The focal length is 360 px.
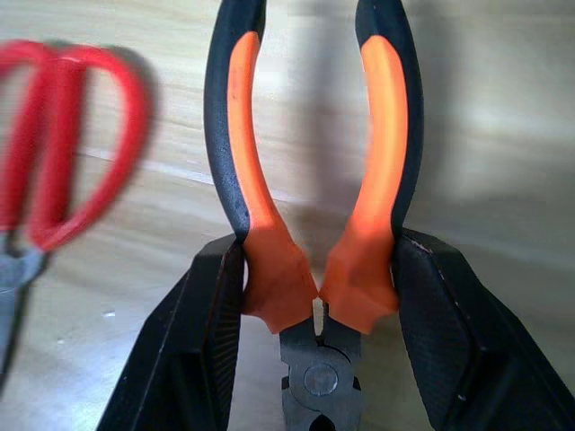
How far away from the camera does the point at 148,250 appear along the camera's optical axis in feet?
0.44

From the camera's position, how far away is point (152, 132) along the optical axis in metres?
0.14

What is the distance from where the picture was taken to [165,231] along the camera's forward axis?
133 mm

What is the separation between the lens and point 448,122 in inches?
4.53

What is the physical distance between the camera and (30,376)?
0.440ft

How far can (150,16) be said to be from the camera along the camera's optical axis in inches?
5.85

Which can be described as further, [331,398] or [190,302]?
[331,398]

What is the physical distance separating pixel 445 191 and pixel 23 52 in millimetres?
177

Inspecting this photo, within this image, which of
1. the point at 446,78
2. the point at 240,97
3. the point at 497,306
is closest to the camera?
the point at 497,306

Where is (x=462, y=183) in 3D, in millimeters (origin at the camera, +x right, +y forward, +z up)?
(57, 112, 10)

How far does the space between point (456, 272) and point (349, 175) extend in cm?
5.8

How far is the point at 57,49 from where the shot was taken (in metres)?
0.15

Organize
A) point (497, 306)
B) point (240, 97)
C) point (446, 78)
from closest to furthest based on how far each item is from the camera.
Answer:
point (497, 306), point (240, 97), point (446, 78)

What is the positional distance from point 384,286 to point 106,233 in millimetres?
107

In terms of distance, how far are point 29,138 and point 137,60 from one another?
0.06 m

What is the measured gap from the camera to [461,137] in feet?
0.37

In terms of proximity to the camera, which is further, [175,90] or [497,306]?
[175,90]

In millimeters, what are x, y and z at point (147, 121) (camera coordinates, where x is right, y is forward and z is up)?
(-54, 140, 37)

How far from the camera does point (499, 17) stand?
11.7 centimetres

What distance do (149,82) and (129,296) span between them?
86mm

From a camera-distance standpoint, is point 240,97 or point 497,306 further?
point 240,97

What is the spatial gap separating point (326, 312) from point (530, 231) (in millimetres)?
69

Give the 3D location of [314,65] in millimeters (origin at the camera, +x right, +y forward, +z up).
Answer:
(11, 129, 55)
